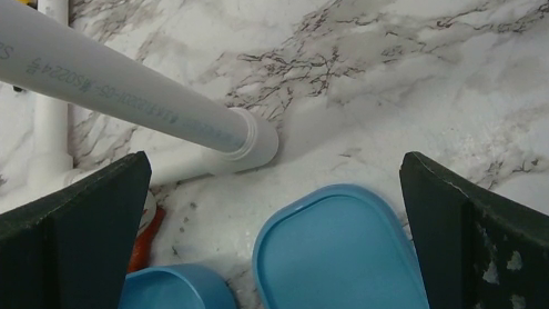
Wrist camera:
With respect to the fingers, the blue lid at (x=336, y=267) is located on the right.
Measured along the approach axis, the fingertips are short of the blue lid at (x=336, y=267) by 0.6 inches.
